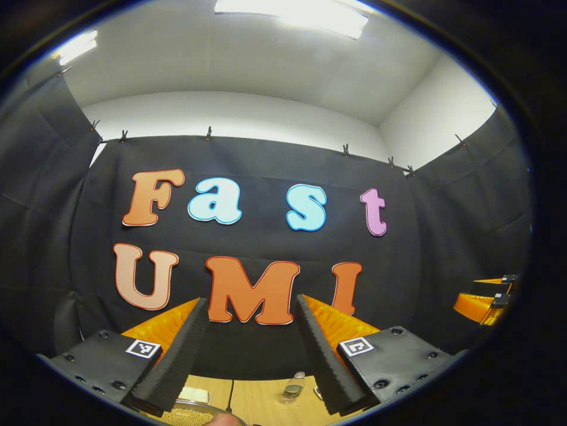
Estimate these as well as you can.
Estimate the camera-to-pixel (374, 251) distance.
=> 77.3 centimetres
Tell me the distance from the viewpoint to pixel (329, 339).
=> 8.1 centimetres
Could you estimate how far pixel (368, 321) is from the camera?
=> 63.9 centimetres
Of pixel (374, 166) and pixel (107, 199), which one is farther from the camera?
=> pixel (374, 166)
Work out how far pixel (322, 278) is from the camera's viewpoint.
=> 67.4 centimetres
